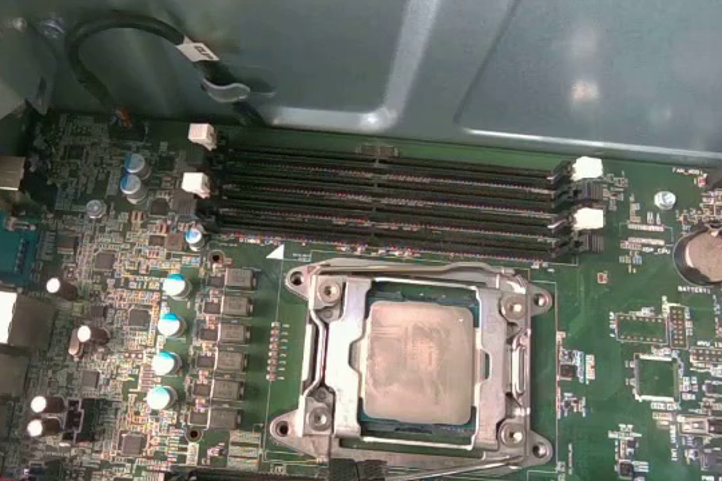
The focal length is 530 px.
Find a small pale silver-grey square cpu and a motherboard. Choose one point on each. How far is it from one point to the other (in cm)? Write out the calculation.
Small pale silver-grey square cpu: pixel (419, 346), depth ≈ 19.2 cm
Motherboard: pixel (186, 366), depth ≈ 19.6 cm
Gap across the image ≈ 8.6 cm
Depth gap = 19.6 - 19.2 = 0.4 cm
Total distance = sqrt(gap across the image^2 + depth gap^2) = sqrt(8.6^2 + 0.4^2) = 8.6 cm
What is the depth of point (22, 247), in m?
0.199
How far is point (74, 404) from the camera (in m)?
0.185
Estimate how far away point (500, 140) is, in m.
0.215
